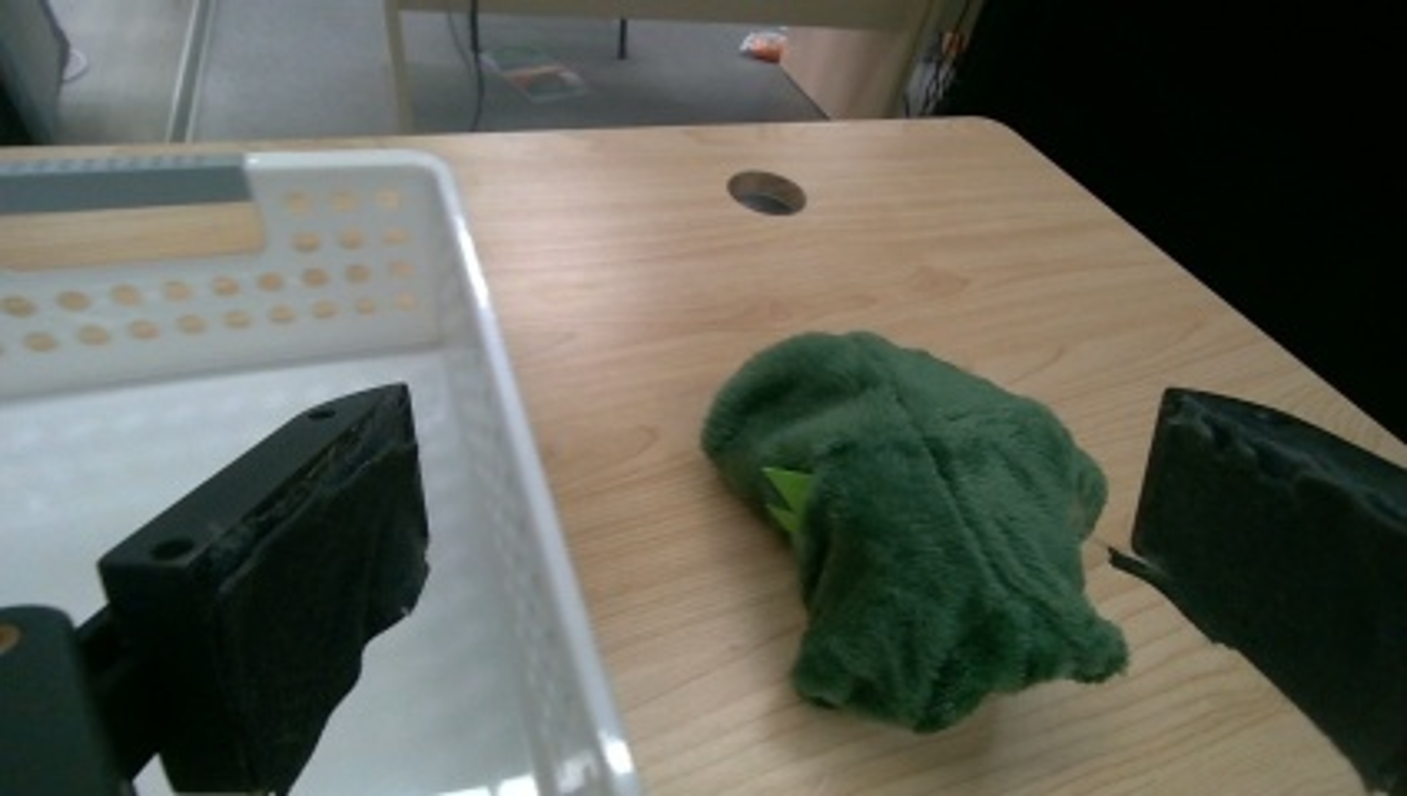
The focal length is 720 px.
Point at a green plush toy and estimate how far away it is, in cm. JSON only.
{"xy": [920, 475], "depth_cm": 21.2}
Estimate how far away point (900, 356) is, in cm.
24.9
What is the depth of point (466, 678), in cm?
21.7
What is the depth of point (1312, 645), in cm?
6.7
